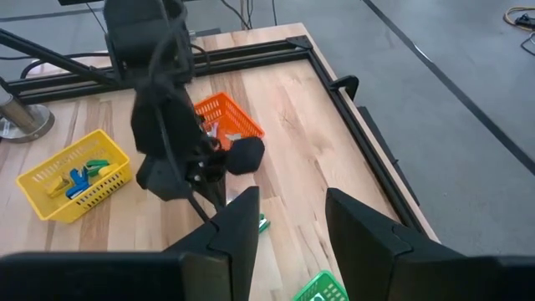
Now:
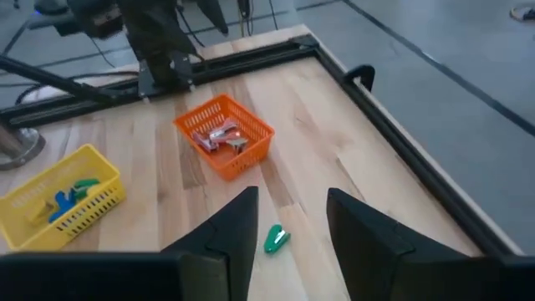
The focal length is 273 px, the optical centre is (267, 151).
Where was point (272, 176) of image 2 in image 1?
[260, 171]
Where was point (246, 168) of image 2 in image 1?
hidden
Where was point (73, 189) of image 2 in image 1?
[85, 167]
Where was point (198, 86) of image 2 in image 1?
[198, 78]
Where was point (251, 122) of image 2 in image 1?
[245, 122]
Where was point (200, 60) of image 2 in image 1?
[201, 52]
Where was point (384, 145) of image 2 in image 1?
[356, 152]
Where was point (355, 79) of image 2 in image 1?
[341, 88]
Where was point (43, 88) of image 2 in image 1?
[46, 63]
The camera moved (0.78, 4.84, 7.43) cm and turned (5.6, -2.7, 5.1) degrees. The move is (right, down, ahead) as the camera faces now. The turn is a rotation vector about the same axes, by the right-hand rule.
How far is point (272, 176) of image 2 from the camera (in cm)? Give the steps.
Same point in image 1: (260, 171)
Lens distortion: small
Corrected for the turn = (260, 171) rotated by (-5.6, 2.7, -5.1) degrees = (276, 198)
Shift in y = 198 - 176 = 22 px
Pixels from centre = 198 - 151 = 47 px
Depth = (focal length × move down - pixels from centre × move ahead) / shift = (273 × 4.84 - 47 × 7.43) / 22 = (1321.32 - 349.21) / 22 = 972.11 / 22 = 44.2 cm
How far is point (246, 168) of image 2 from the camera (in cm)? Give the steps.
Same point in image 1: hidden, so can't triangulate
Depth by eye ≈ 45.7 cm
